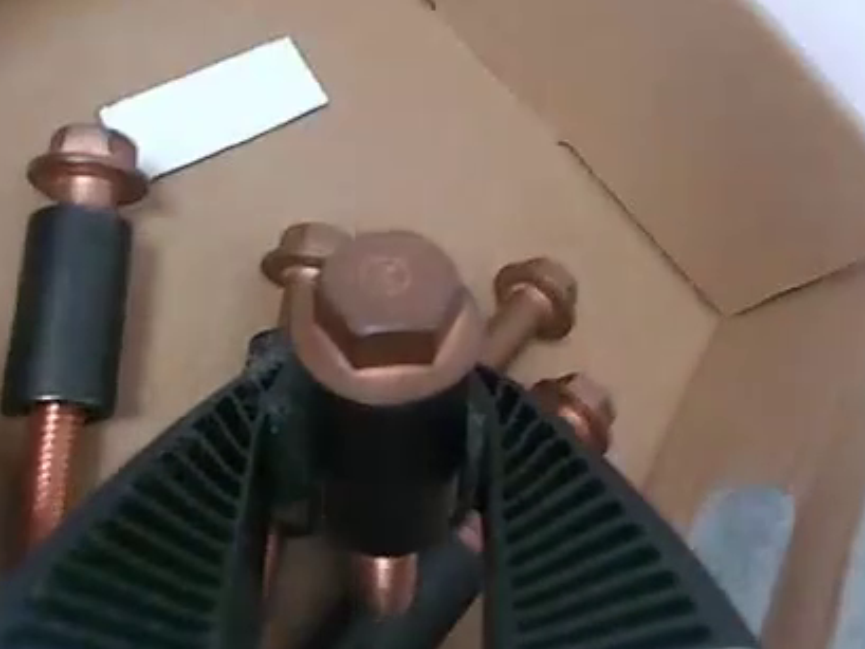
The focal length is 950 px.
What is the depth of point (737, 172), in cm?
23.2
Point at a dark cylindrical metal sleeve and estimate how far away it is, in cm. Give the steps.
Pixel: (77, 246)
Endpoints: (58, 401), (79, 205)
Size in pixels = √((79 - 58)² + (401 - 205)²) = 197 px
Real size ≈ 3.3 cm
Depth = focal length × real size / size in pixels = 950 × 3.3 / 197 = 15.9 cm
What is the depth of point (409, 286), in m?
0.110
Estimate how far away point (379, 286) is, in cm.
10.9
